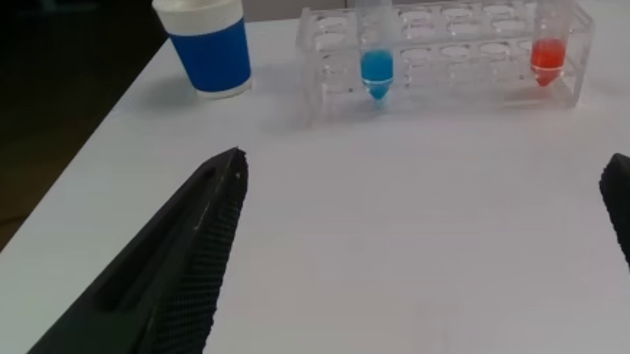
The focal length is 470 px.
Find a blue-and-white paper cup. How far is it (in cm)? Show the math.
Position in the image: (217, 5)
Edges: (174, 44), (245, 35)
Apparent span = sqrt((245 - 174)^2 + (44 - 35)^2) = 72 px
True span: about 6.2 cm
Distance from the camera = focal length * true span / apparent span = 470 * 6.2 / 72 = 40.5 cm
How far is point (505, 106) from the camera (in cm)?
41.6
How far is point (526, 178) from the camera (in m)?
0.340
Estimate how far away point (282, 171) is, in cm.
36.6
